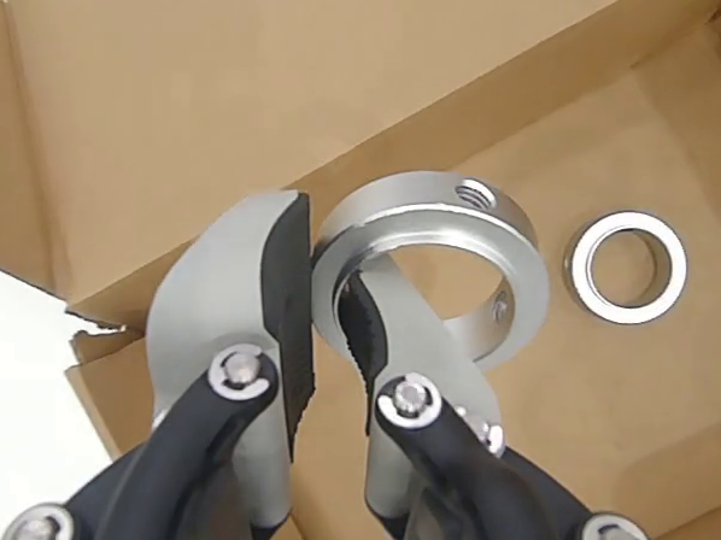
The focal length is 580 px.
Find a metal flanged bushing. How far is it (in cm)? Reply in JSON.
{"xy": [668, 254], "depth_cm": 25.2}
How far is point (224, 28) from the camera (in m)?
0.258
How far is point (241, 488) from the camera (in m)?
0.086
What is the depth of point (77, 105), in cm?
27.2
